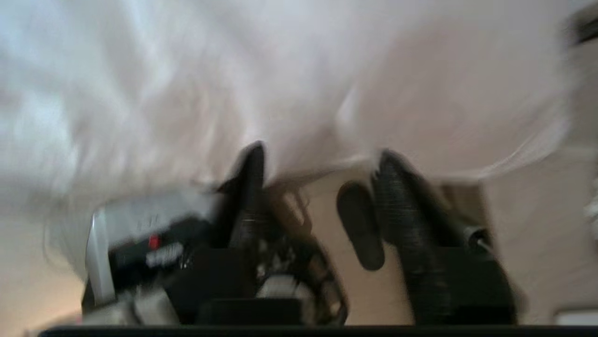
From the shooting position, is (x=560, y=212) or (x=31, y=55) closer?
(x=31, y=55)

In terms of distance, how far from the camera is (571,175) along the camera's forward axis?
0.394m

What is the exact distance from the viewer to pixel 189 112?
1.048ft

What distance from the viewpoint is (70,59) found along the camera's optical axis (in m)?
0.310

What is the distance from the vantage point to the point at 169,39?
294 millimetres

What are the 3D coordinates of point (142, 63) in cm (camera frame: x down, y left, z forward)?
(-10.8, 16.2, 30.6)

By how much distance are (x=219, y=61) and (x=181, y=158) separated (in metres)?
0.122

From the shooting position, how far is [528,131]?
0.382m

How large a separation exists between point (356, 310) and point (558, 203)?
0.712m

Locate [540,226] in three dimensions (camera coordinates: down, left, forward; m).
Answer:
(0.079, -0.329, 0.406)

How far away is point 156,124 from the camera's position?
327 millimetres

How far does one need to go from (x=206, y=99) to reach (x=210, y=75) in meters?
0.025

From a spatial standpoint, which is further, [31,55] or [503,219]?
[503,219]

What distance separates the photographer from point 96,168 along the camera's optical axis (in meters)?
0.354

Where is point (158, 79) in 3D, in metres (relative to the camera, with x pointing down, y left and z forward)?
(-0.092, 0.146, 0.308)

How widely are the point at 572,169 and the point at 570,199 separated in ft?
0.134

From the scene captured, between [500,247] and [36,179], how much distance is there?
61.9 centimetres

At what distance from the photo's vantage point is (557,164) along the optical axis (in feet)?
1.290

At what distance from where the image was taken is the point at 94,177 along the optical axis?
0.362 metres
